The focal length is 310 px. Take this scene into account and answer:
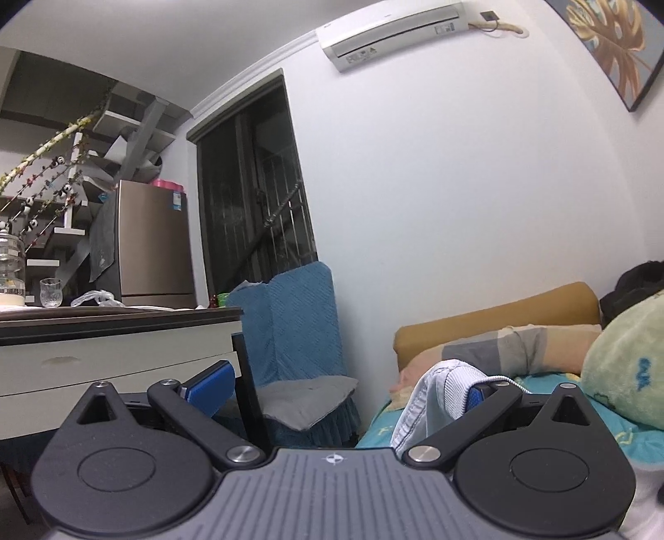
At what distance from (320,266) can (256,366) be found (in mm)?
614

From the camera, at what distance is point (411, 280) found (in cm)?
131.4

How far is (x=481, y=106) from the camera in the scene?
3.771 ft

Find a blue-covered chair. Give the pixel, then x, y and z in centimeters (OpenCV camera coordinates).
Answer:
(290, 332), at (-21.3, 19.1, 139.2)

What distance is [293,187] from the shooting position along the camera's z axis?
5.740 ft

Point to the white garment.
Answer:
(440, 388)

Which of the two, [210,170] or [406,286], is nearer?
[406,286]

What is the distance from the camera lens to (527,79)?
3.349ft

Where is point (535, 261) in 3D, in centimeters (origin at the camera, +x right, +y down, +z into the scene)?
(78.2, -11.1, 104.6)

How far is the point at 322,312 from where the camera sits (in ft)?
4.281

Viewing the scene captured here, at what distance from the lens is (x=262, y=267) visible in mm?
1846

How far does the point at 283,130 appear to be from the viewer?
5.934ft

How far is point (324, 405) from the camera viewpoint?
0.998 m

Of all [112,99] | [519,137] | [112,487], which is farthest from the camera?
[112,99]

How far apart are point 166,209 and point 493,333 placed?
2.079 m

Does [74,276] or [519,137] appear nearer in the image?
[519,137]

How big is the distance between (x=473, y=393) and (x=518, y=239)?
3.999ft

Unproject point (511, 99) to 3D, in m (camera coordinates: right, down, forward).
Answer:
(0.809, -0.884, 1.075)

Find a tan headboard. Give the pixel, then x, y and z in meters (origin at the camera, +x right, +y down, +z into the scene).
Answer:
[498, 316], at (0.583, 0.096, 1.021)

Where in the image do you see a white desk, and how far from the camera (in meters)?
(115,353), 0.519 meters

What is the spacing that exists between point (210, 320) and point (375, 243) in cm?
86.1
